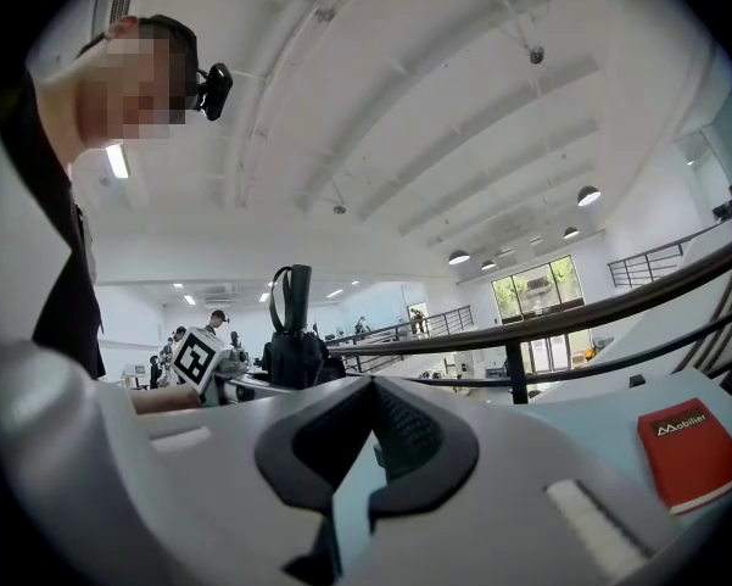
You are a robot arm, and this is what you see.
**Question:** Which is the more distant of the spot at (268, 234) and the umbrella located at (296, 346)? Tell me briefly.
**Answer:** The spot at (268, 234) is further away.

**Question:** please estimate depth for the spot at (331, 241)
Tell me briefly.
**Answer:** About 4.10 meters from the camera.

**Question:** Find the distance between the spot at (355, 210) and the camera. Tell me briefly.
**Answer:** I'd estimate 3.89 meters.

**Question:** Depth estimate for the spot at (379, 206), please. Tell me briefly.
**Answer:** It's roughly 3.75 meters from the lens.

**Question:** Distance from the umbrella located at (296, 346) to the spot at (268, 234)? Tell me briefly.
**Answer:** roughly 3.75 meters

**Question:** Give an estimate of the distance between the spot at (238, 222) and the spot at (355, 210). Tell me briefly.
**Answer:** Around 2.42 meters.

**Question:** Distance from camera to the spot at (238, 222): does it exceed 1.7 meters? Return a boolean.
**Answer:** true

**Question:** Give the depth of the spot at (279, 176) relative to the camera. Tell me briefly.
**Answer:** Maybe 2.48 meters.

